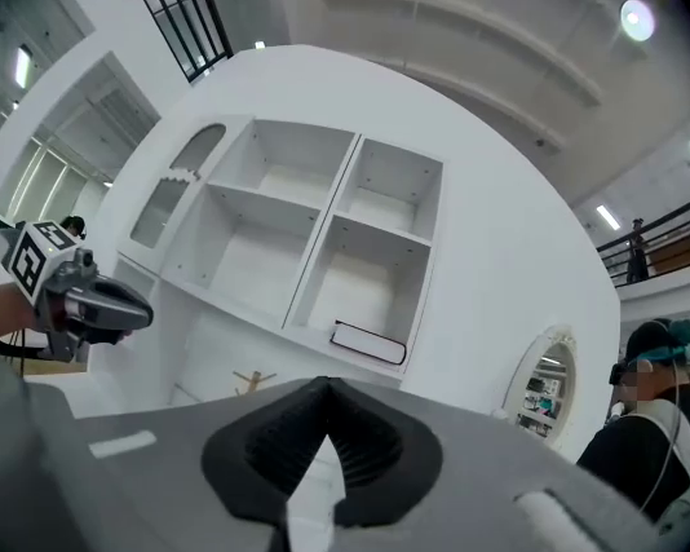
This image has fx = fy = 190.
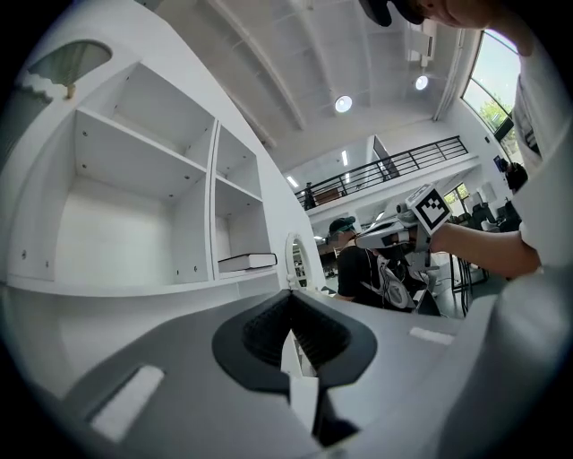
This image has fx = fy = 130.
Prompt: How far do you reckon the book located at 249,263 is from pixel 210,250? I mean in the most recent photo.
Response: From the book located at 249,263 to pixel 210,250 it is 12.1 cm.

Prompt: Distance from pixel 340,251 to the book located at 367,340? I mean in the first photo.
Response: Taking depth into account, the book located at 367,340 and pixel 340,251 are 37.6 cm apart.

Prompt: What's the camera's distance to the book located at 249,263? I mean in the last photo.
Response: By my estimate, the book located at 249,263 is 38.5 cm from the camera.

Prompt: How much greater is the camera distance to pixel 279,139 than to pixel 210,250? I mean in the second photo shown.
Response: The offset in depth of pixel 279,139 relative to pixel 210,250 is 394.5 cm.

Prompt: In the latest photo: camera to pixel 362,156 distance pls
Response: Pixel 362,156 sits 509.6 cm from the camera.

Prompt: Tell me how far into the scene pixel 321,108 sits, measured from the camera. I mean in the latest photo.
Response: Relative to the camera, pixel 321,108 sits at a depth of 335.4 cm.

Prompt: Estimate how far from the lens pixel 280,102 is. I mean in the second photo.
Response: Seen from the camera, pixel 280,102 lies at a depth of 315.2 cm.

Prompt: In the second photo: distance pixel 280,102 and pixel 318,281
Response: In the real scene, pixel 280,102 and pixel 318,281 are separated by 471.4 cm, point to point.

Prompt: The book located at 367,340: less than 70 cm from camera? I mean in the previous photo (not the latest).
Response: Yes

